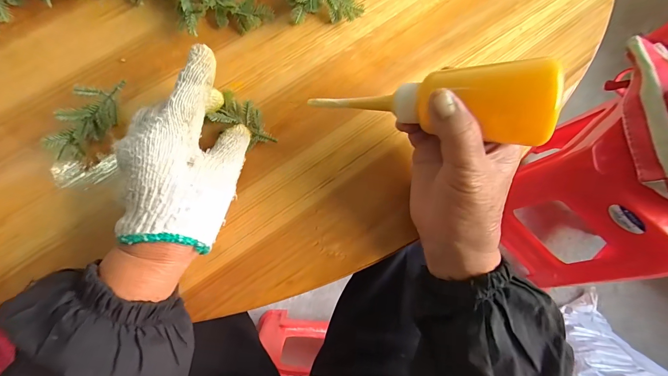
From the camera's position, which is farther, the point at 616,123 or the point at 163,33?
the point at 616,123

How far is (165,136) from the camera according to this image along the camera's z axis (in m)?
0.23

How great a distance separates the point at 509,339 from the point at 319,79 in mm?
287

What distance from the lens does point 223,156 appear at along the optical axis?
0.27m

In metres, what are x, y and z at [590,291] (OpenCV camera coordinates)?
(0.807, 0.325, 1.003)

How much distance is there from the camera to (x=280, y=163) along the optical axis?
12.16 inches

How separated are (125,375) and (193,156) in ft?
0.50

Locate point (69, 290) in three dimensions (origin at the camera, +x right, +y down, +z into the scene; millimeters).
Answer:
(-184, 71, 220)

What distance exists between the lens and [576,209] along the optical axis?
69.2 cm

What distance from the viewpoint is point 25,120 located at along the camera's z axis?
32.1 cm

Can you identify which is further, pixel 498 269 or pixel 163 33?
pixel 163 33

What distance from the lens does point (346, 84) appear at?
330 millimetres

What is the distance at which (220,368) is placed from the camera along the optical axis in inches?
16.84

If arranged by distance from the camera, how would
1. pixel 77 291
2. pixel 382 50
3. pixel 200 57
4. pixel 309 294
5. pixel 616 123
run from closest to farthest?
1. pixel 77 291
2. pixel 200 57
3. pixel 382 50
4. pixel 616 123
5. pixel 309 294

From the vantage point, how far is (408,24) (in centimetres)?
35.2

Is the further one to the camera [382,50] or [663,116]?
[663,116]

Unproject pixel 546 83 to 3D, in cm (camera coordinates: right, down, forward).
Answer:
(12.4, -6.1, 18.6)

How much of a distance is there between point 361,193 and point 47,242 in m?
0.29

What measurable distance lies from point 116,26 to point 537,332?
503 millimetres

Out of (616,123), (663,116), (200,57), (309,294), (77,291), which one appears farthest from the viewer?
(309,294)

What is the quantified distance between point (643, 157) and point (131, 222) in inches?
30.63

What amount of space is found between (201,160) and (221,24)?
0.18m

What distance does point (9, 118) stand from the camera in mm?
319
